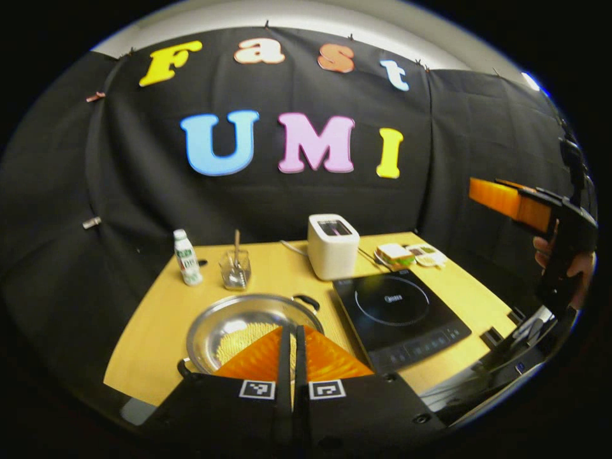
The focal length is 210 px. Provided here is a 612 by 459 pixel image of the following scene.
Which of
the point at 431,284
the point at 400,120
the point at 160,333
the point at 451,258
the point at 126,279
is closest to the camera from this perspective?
the point at 160,333

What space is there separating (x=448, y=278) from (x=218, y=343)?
28.85 inches

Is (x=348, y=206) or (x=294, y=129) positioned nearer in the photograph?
(x=294, y=129)

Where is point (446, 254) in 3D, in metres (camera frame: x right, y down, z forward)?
(0.886, 0.172, 1.068)

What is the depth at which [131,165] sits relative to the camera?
613mm

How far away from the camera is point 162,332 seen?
361mm

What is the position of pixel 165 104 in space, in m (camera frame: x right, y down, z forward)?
(-0.594, -0.620, 0.563)

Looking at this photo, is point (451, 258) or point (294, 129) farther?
point (451, 258)

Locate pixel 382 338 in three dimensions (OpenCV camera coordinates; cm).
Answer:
(15.8, 24.6, 34.1)

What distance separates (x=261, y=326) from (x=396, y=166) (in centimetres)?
107.5

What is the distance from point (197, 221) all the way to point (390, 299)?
2.743 ft

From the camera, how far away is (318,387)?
0.205 feet

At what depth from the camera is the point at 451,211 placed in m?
1.005

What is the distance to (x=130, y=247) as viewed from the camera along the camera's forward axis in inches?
28.24

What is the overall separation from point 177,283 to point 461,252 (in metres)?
1.418

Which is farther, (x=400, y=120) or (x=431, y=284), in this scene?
(x=400, y=120)

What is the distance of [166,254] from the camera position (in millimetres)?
816

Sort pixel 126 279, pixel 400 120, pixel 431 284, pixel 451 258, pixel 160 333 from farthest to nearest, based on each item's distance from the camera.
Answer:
1. pixel 451 258
2. pixel 400 120
3. pixel 126 279
4. pixel 431 284
5. pixel 160 333

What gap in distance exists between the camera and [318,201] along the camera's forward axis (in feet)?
3.269

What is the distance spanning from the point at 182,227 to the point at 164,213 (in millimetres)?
111

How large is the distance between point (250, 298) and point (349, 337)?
0.260 meters

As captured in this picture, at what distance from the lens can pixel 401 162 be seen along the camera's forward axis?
40.00 inches

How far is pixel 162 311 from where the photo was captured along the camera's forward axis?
43.3 cm
